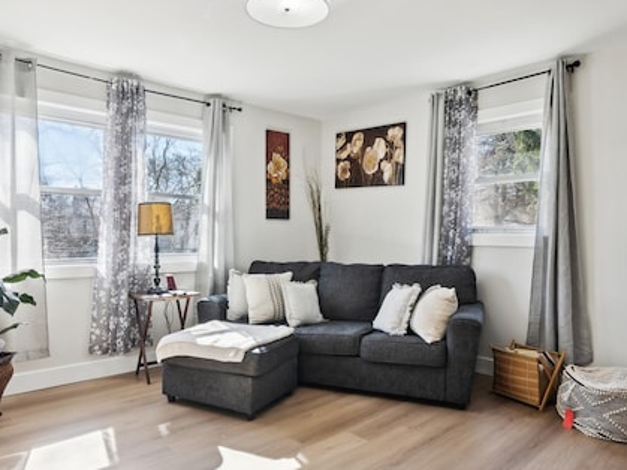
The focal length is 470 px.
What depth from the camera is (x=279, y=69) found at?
3.82 metres

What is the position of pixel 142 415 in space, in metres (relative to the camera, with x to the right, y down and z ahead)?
(-1.10, 1.16, 3.08)

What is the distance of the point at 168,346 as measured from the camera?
10.6 ft

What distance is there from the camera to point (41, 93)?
3560mm

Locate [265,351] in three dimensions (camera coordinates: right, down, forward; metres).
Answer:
(-0.31, 0.76, 3.12)

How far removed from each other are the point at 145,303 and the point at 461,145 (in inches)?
118

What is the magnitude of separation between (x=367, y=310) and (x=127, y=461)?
87.2 inches

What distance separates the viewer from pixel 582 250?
3433 millimetres

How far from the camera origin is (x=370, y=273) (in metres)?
4.19

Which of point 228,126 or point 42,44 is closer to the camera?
point 42,44

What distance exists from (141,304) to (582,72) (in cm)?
387

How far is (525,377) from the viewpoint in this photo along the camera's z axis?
3.27 meters

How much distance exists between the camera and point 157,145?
427cm

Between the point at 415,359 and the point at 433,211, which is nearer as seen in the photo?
the point at 415,359

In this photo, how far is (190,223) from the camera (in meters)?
4.47

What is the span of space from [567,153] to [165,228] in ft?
10.1

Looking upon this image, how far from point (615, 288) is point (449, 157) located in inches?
63.7

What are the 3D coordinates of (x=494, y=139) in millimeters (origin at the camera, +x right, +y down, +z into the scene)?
(1549, -815, 4031)

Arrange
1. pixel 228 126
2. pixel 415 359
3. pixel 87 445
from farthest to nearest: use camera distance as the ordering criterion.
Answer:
pixel 228 126 → pixel 415 359 → pixel 87 445

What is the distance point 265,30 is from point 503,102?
81.8 inches

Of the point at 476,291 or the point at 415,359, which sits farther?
the point at 476,291

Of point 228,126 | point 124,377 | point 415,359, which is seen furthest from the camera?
point 228,126

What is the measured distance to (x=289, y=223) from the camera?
526cm
